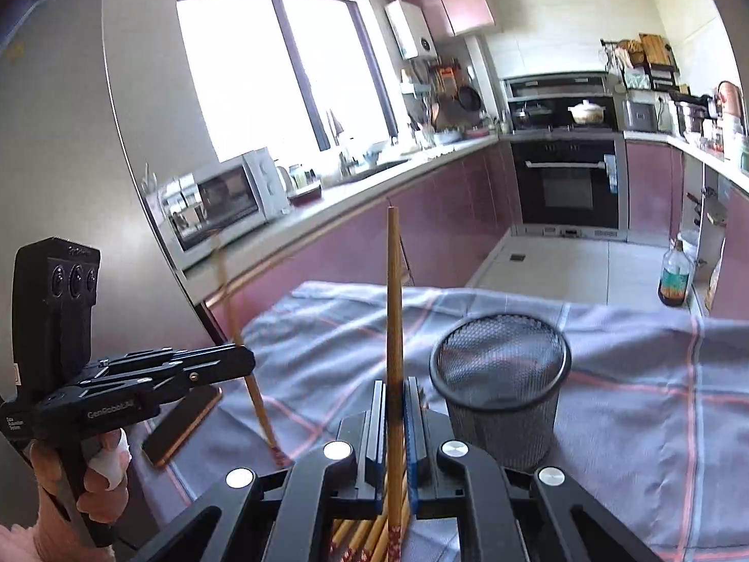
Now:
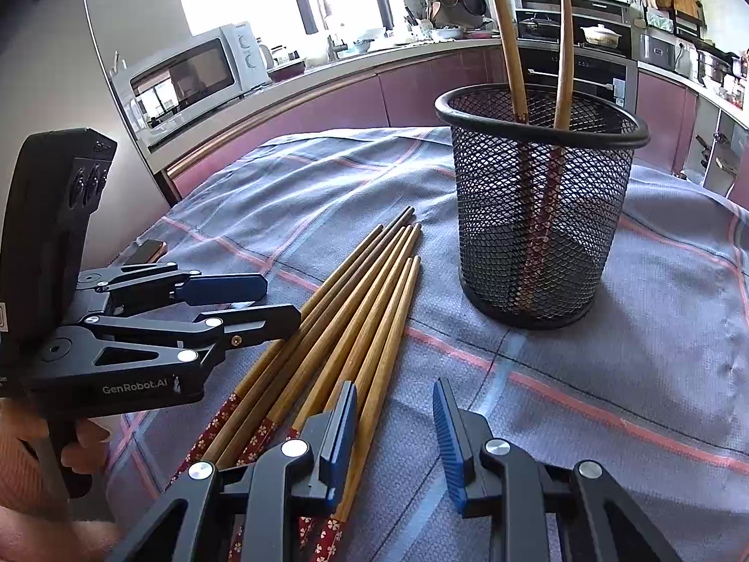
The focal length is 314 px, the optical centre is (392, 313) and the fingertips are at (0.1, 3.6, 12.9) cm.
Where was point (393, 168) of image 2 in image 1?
[407, 341]
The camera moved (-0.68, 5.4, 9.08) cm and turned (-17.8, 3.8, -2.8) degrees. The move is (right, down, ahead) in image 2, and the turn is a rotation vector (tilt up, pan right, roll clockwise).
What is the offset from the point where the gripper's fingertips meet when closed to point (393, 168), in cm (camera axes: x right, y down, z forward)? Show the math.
Match in image 1: (407, 341)
Lens distortion: too large to triangulate
Estimated depth ≈ 27.2 cm
Right of the camera ≈ 0.1 cm
Down from the camera ≈ -13.6 cm
Offset = (right, down, depth) - fingertips = (0.1, -13.6, 27.2) - (0.1, 3.6, 12.9) = (0.0, -17.2, 14.3) cm
Is that point where the fingertips would close? no
